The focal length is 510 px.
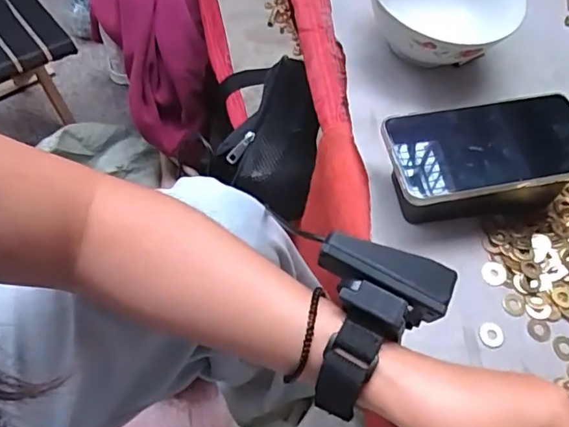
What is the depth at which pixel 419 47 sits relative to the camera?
1.442ft

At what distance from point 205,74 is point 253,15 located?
0.143 metres

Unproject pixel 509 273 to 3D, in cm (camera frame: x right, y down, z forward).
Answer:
(17.5, 4.6, 40.0)

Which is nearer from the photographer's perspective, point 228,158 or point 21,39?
point 228,158

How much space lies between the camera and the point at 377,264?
26.7 cm

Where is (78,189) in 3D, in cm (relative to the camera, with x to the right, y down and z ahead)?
(-10.8, -1.3, 27.3)

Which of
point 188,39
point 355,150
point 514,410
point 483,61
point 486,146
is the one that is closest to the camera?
point 514,410

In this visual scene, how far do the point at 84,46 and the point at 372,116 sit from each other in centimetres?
109.0

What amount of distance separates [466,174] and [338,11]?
24.1 cm

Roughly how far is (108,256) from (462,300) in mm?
256

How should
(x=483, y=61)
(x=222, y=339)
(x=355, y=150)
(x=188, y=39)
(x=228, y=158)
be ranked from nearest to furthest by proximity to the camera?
(x=222, y=339) → (x=355, y=150) → (x=483, y=61) → (x=228, y=158) → (x=188, y=39)

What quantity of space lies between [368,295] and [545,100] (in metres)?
0.261

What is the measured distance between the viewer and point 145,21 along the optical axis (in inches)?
34.98

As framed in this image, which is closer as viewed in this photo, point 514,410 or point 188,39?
point 514,410

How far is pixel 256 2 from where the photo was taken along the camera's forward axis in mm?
829

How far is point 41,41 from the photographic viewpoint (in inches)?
38.26

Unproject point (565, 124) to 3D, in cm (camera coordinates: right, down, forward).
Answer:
(22.1, -7.1, 39.4)

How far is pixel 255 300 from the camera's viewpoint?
10.80 inches

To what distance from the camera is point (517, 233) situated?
1.355 feet

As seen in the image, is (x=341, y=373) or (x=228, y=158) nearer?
(x=341, y=373)

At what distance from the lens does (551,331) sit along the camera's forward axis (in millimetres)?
383

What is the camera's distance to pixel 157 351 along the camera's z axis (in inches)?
14.62

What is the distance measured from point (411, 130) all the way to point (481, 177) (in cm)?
6.3
